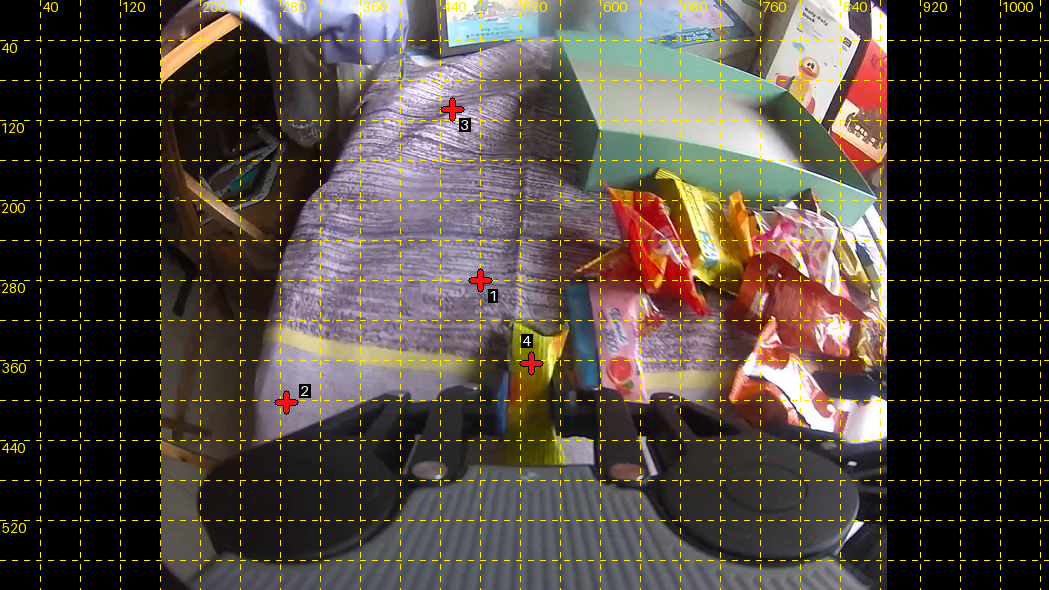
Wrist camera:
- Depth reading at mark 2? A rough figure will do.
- The depth is 0.15 meters.
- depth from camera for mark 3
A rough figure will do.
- I'd estimate 0.29 meters.
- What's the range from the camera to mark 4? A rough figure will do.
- 0.15 meters, roughly.
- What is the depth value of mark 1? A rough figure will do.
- Approximately 0.20 meters.
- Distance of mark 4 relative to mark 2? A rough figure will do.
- Straight line: 0.14 meters.
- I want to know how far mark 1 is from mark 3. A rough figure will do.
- They're about 0.20 meters apart.
